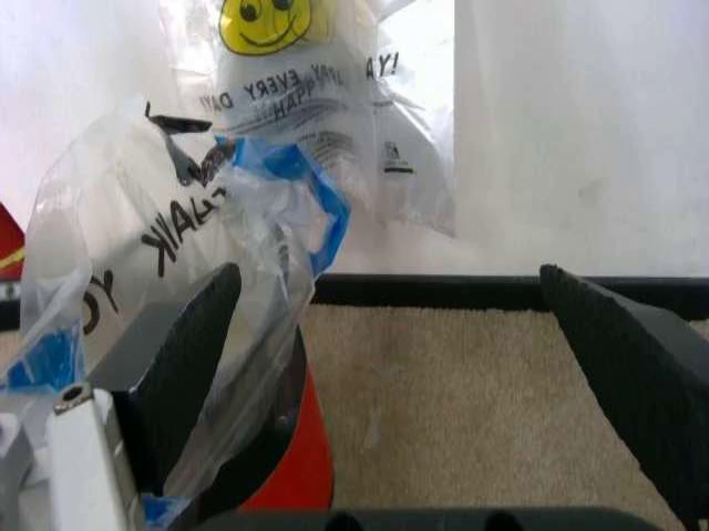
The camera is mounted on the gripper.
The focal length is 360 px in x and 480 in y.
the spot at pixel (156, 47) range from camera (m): 0.492
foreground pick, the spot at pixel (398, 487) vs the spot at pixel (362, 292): spot at pixel (398, 487)
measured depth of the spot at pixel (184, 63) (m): 0.425
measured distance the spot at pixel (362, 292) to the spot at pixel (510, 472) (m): 0.296
